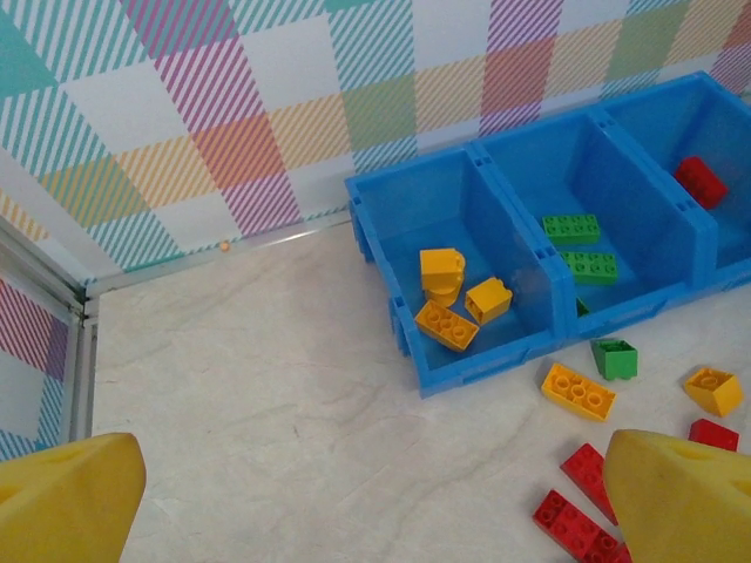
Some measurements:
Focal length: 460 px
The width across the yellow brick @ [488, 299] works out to 4.8 cm.
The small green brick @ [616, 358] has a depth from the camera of 46.1 cm.
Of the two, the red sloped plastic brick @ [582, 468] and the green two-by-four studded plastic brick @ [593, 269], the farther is the green two-by-four studded plastic brick.
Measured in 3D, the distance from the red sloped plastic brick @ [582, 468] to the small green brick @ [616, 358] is 11.7 cm.
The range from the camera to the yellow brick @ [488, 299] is 50.3 cm.
